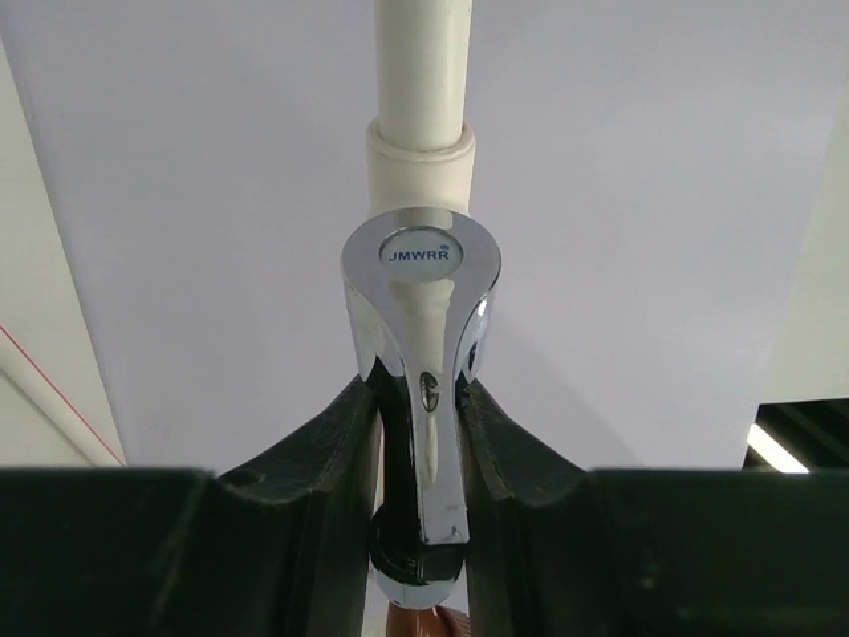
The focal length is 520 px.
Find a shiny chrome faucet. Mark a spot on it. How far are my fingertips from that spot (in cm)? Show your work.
Where the fingertips would meet: at (416, 380), depth ≈ 14.9 cm
Shiny chrome faucet: at (419, 266), depth ≈ 13.0 cm
Forward = object depth - fingertip depth = 13.0 - 14.9 = -1.9 cm
Right of the fingertips ≈ 0.1 cm
Down from the fingertips ≈ -3.1 cm
Straight-line distance = √(forward² + right² + down²) = √((-1.9)² + 0.1² + (-3.1)²) = 3.6 cm
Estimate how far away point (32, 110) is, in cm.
54.3
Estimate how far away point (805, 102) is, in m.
0.605
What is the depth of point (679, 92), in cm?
58.8
